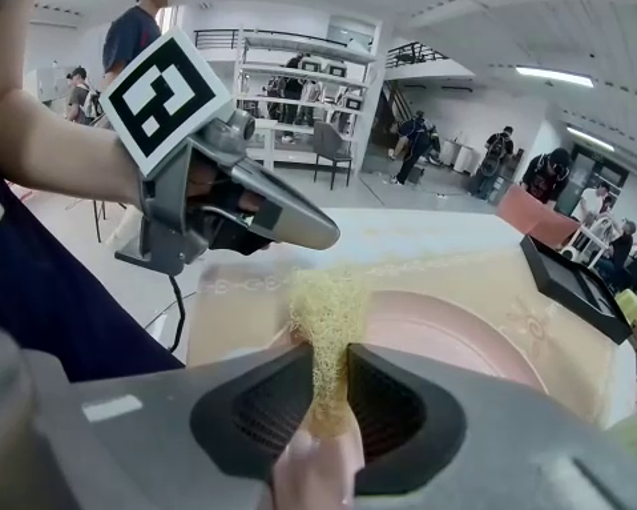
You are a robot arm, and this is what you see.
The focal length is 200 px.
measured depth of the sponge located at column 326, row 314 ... 11 centimeters
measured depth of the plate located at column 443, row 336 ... 17 centimeters
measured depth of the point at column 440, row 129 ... 423 centimeters
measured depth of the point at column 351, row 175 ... 323 centimeters
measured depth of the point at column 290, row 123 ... 306 centimeters
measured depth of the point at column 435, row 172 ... 374 centimeters
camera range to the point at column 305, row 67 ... 218 centimeters
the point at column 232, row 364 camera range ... 8 centimeters
